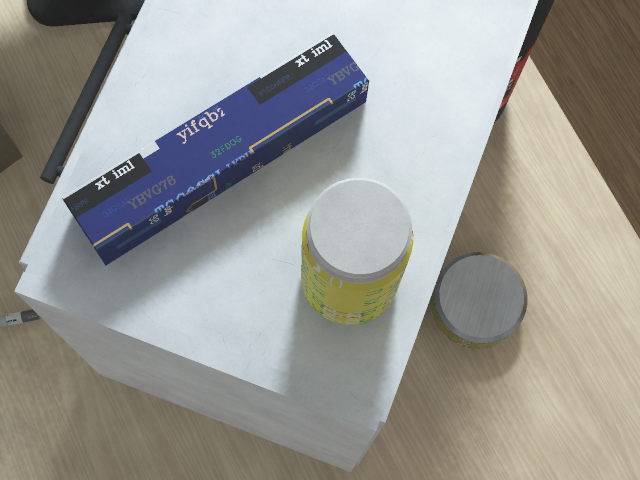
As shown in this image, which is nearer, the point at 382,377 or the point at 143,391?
the point at 382,377

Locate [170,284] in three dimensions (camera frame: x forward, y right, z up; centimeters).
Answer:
(69.8, -9.6, -2.8)

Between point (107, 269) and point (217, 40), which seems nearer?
point (107, 269)

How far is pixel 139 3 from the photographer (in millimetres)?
1092

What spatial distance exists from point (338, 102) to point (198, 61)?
0.108 metres

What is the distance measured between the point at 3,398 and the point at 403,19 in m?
0.509

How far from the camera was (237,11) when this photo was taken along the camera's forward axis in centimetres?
75.5

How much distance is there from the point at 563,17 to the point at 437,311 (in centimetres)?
91.9

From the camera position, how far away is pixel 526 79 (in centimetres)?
108.9

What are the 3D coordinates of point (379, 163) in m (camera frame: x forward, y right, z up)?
(0.725, 0.040, 0.051)

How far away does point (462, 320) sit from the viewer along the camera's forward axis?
981 mm

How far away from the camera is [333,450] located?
0.863 metres

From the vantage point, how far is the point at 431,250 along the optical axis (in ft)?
2.326

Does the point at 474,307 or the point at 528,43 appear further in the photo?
the point at 474,307

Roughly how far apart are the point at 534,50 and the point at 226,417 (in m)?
1.185

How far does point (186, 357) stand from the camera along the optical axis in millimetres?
685

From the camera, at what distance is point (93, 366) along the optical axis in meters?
0.950
